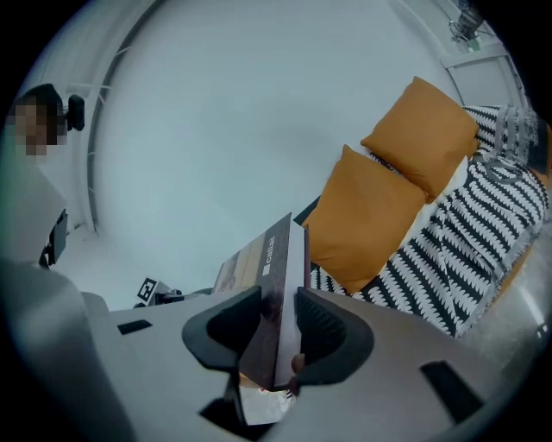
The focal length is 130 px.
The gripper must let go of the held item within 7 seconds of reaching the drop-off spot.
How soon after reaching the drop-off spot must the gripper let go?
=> within 7 seconds
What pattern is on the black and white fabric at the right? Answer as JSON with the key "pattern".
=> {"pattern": "zigzag"}
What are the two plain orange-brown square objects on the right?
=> cushions
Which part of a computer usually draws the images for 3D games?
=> the graphics card (GPU)
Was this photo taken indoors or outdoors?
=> indoors
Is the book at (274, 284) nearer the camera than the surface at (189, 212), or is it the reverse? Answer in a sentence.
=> In the depth comparison of the book at (274, 284) and the surface at (189, 212), the closer one is the book at (274, 284).
